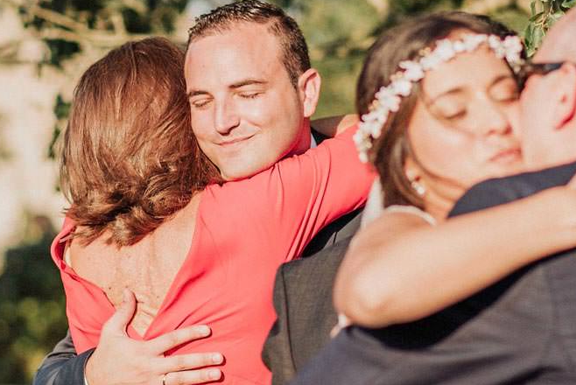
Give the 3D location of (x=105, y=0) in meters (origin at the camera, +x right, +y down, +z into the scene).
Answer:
(-0.80, -0.85, 6.67)

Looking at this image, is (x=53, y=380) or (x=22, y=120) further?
(x=22, y=120)

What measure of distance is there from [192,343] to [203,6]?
4.10m

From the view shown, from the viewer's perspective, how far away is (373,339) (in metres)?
2.24

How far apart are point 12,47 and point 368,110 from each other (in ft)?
15.6

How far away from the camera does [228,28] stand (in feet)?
10.8

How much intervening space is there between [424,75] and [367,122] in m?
0.13

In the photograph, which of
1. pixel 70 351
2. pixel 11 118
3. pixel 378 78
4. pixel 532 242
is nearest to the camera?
pixel 532 242

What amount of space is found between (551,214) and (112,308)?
4.86 ft

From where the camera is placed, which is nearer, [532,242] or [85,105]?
[532,242]

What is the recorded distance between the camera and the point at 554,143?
7.66ft

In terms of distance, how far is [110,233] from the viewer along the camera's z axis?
3268mm

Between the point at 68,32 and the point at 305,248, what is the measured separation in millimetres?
3393

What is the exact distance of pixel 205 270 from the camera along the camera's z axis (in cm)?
315

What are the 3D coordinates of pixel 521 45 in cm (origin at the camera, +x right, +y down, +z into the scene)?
(39, -25, 252)

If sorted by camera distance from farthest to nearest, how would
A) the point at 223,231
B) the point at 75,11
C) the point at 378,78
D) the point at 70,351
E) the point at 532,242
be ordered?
1. the point at 75,11
2. the point at 70,351
3. the point at 223,231
4. the point at 378,78
5. the point at 532,242

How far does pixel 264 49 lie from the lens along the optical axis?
130 inches

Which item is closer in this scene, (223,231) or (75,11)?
(223,231)

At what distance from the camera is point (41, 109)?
695cm

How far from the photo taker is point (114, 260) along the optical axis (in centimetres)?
329

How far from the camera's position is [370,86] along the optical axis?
2.56m

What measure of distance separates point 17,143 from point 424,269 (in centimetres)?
2533

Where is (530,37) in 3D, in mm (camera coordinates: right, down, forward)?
(617, -396, 3824)
